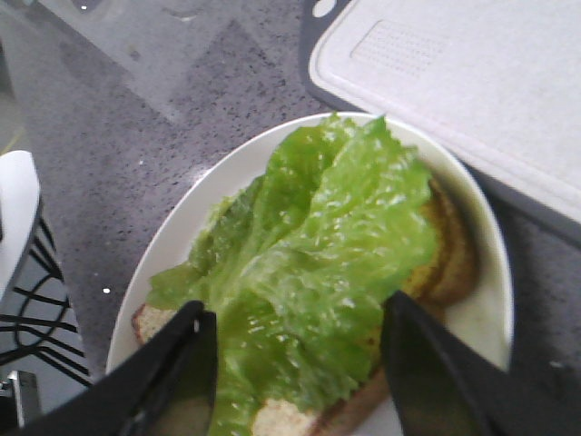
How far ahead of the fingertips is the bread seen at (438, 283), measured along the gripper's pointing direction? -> Approximately 0.026 m.
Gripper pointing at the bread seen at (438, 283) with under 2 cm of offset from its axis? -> Nope.
